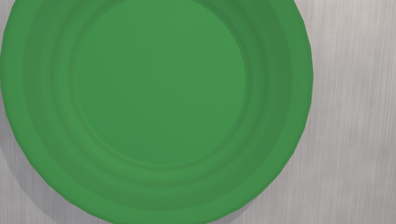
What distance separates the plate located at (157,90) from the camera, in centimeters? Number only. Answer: 28.8
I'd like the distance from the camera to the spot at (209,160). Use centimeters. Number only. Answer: 28.8
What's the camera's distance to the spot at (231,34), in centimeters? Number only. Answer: 28.1
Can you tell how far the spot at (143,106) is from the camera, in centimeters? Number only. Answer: 29.0
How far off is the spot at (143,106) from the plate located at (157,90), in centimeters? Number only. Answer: 1.7
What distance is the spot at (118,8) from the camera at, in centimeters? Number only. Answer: 28.5
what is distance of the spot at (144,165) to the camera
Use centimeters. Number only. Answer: 29.3
